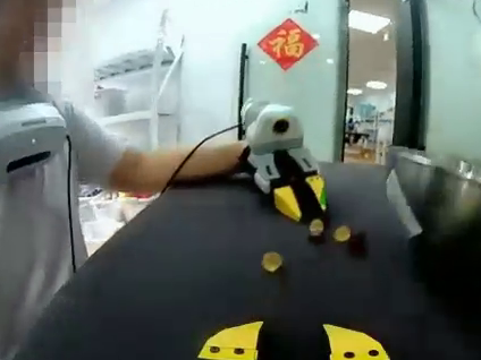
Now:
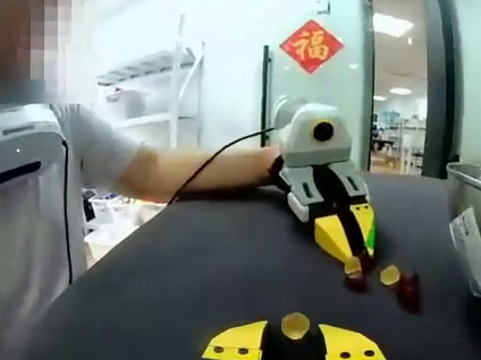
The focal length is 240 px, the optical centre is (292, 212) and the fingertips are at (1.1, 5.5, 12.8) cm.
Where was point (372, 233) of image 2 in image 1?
[324, 196]
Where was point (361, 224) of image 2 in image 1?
[315, 191]
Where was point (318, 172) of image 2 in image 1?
[277, 156]
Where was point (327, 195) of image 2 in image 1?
[285, 172]
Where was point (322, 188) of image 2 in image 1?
[281, 167]
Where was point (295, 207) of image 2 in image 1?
[260, 183]
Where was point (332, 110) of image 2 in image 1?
[289, 110]
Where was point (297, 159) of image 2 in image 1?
[261, 147]
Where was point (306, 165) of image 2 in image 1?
[269, 152]
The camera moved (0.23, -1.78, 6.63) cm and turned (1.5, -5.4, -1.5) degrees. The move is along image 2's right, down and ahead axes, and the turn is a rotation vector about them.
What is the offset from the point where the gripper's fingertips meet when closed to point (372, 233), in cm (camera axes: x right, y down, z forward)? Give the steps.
Match in image 1: (324, 196)
Lens distortion: too large to triangulate
Depth ≈ 20.5 cm
Right of the camera ≈ 7.2 cm
Down from the camera ≈ 1.9 cm
Offset = (right, down, depth) - fingertips = (7.2, 1.9, 20.5) - (1.1, 5.5, 12.8) = (6.1, -3.6, 7.7) cm
Between the fingers? no
